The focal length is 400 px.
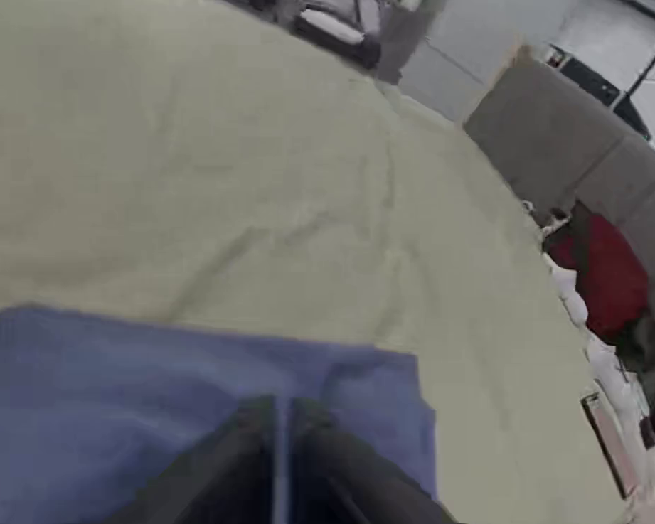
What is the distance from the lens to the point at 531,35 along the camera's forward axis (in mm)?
2754

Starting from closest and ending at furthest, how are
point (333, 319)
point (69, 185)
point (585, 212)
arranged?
1. point (69, 185)
2. point (333, 319)
3. point (585, 212)

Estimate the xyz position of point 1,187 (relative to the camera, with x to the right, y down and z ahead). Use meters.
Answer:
(-0.215, -0.046, 0.206)

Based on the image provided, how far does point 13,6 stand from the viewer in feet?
1.119

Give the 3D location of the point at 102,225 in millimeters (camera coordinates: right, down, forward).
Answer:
(-150, -23, 242)

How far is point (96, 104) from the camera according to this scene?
0.318 m

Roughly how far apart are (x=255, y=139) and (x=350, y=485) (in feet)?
1.372

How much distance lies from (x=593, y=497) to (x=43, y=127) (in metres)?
0.675

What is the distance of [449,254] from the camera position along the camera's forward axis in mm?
525

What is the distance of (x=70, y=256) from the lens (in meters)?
0.213

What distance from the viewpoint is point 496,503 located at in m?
0.282

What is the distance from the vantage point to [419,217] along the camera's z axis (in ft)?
1.801

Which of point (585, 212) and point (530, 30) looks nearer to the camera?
point (585, 212)

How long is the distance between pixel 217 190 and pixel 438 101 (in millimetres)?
3281

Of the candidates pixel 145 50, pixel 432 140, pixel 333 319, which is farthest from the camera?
pixel 432 140

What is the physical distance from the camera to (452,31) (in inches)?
108.48

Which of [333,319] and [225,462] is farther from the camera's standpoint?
[333,319]

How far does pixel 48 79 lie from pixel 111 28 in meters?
0.205

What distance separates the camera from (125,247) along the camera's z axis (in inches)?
9.58

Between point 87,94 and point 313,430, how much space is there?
1.236 feet

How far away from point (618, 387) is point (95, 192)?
2.521ft

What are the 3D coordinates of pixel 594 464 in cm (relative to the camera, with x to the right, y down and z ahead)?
(34.3, 26.1, 40.8)
